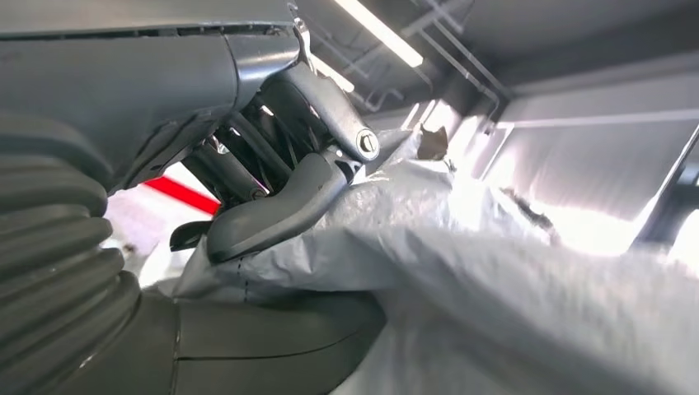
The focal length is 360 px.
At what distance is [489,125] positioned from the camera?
77.58 inches
